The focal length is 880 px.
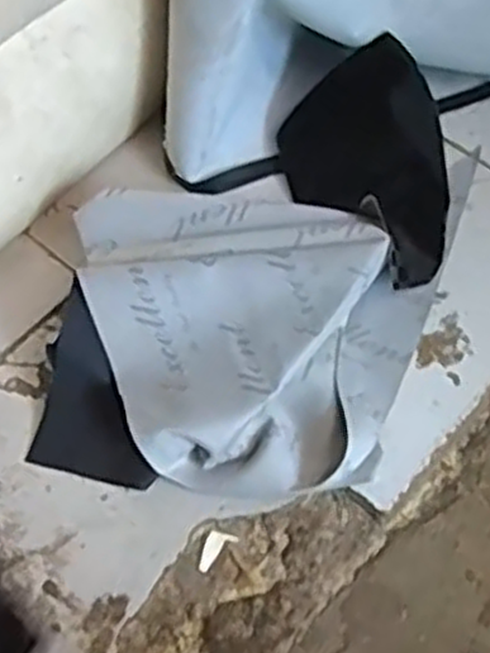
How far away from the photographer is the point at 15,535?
0.606m

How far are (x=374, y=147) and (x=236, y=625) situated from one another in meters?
0.373

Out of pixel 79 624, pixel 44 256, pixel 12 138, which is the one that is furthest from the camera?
pixel 44 256

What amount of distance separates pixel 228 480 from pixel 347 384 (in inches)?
4.30

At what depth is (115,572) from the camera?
587mm

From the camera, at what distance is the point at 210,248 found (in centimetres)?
65.3

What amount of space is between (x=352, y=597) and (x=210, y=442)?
13.9 centimetres

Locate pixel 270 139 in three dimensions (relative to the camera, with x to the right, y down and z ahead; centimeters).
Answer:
(2.2, -16.4, 76.2)

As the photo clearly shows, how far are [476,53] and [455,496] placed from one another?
0.364 m

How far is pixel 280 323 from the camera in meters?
0.624

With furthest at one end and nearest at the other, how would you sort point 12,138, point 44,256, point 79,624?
1. point 44,256
2. point 12,138
3. point 79,624

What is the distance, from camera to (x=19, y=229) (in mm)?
713

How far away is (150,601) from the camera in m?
0.584

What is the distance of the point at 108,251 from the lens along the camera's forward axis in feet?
2.208

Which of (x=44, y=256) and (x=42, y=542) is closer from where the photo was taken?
(x=42, y=542)

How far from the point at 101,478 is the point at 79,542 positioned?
1.74 inches

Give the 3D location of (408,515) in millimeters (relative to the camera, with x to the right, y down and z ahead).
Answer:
(113, 130, 605)

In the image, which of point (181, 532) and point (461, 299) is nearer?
point (181, 532)

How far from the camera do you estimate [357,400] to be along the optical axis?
0.626 meters

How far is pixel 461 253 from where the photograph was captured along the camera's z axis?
687 millimetres

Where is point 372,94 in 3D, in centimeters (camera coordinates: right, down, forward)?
(10.2, -18.5, 68.6)

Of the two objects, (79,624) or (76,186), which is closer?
(79,624)

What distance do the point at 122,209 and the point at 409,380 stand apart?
25.4cm
